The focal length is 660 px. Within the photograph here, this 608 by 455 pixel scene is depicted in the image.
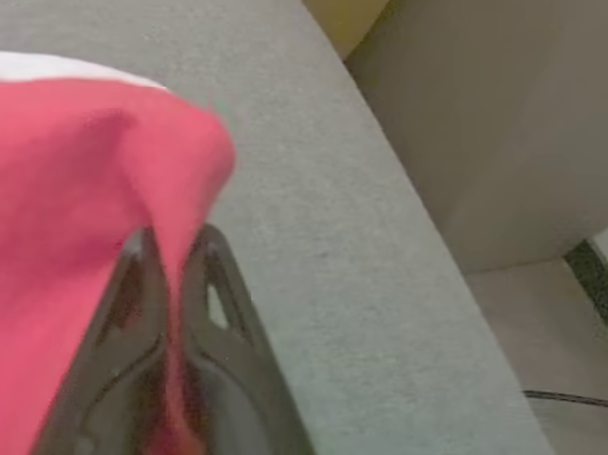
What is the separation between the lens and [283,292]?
0.715 ft

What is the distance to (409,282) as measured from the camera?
0.808 feet

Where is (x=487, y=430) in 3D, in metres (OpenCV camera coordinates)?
(0.055, 0.063, 0.222)

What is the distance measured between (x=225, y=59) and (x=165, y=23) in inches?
1.25

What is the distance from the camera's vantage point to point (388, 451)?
8.03 inches

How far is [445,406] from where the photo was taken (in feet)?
0.727

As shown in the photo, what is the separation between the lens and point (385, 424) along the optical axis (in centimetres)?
20.9

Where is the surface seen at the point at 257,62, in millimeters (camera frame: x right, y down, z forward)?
(-21, -74, 292)

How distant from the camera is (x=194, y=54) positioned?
0.908 feet

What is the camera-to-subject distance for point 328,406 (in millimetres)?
203

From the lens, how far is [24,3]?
0.249 m

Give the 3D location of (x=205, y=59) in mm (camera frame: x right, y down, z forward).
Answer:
(-42, -72, 278)

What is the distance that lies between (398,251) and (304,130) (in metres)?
0.062

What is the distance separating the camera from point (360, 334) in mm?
223
